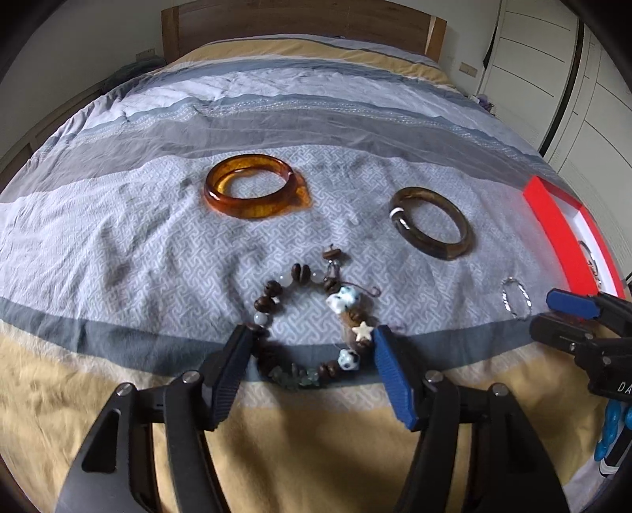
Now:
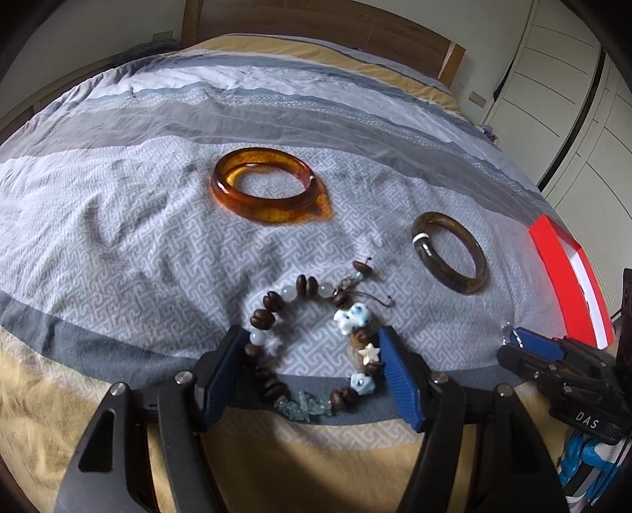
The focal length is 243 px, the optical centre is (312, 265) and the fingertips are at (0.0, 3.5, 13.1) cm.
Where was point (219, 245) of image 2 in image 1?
[213, 238]
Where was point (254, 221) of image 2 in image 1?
[242, 219]
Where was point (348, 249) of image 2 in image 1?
[325, 231]
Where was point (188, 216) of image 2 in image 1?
[187, 221]
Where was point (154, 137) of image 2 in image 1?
[152, 158]
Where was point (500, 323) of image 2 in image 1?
[492, 282]
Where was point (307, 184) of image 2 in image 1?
[287, 180]
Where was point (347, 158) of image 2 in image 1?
[323, 151]
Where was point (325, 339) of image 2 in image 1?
[310, 308]
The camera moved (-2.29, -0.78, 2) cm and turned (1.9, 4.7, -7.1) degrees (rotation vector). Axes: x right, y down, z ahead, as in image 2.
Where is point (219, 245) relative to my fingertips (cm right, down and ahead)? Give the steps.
In image 1: (213, 238)
Lens distortion: too large to triangulate
Estimated depth ≈ 12.0 cm
Right of the camera ≈ -4.8 cm
Down from the camera ≈ -1.0 cm
From the fingertips = (right, down, depth) - fingertips = (-4.8, -1.0, 12.0) - (0.0, 3.5, 13.1) = (-4.8, -4.5, -1.1) cm
Between the fingers? no
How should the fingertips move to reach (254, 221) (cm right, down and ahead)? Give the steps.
In image 1: (242, 219)
Lens distortion: small
With the camera's turn undone = (242, 219) rotated by (-1.9, -4.7, 7.1) degrees = (226, 216)
Shift in x = 226 - 254 = -28 px
Pixels from centre = 226 - 312 = -86 px
Depth = (focal length × move right - pixels from centre × move ahead) / shift = (243 × (-2.29) - (-86) × 2) / (-28) = (-556.47 - (-172)) / (-28) = -384.47 / (-28) = 13.7 cm
Right of the camera = (x - centre x) × depth / focal length = (254 - 312) × 13.7 / 243 = -3.3 cm
Down from the camera = (y - centre y) × depth / focal length = (221 - 265) × 13.7 / 243 = -2.5 cm
From the fingertips = (right, down, depth) - fingertips = (-3.3, -2.5, 13.7) - (0.0, 3.5, 13.1) = (-3.3, -6.0, 0.6) cm
Between the fingers? no
